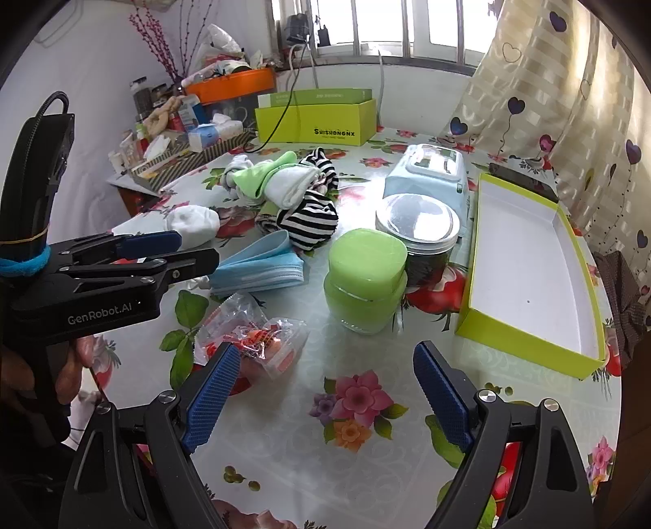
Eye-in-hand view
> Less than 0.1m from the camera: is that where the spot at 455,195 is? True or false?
False
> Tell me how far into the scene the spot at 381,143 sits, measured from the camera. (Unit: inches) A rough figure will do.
20in
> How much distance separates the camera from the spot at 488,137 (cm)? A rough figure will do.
44cm
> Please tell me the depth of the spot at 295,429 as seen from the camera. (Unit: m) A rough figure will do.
0.14m
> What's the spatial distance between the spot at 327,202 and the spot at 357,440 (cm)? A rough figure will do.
22cm
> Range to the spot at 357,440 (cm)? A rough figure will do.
13cm
